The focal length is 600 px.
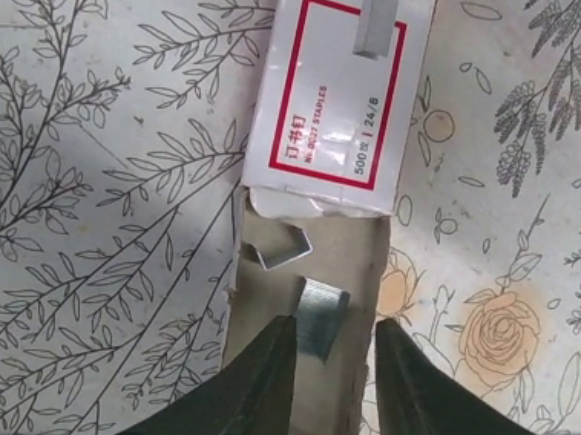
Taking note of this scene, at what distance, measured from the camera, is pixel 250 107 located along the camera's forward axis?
15.7 cm

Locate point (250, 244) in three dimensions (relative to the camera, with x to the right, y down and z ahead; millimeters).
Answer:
(-10, 7, 157)

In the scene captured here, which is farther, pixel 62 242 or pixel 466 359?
pixel 466 359

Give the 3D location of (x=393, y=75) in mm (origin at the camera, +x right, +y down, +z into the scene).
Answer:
(26, -35, 149)

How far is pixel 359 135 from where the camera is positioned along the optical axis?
0.148 meters

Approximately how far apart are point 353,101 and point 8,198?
3.36 inches

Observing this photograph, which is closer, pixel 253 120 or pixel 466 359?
pixel 253 120

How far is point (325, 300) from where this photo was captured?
0.159 m

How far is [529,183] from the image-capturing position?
0.563 ft

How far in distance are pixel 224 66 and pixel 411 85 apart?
0.156 ft

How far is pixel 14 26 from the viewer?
0.147 m

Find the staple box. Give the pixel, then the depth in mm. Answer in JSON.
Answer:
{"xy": [342, 63], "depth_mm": 147}

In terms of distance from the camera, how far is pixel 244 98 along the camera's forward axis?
156 mm

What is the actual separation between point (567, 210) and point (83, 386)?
145mm

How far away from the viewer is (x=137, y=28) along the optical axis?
151 mm

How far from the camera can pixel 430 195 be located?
0.545 ft

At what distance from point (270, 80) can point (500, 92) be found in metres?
0.070
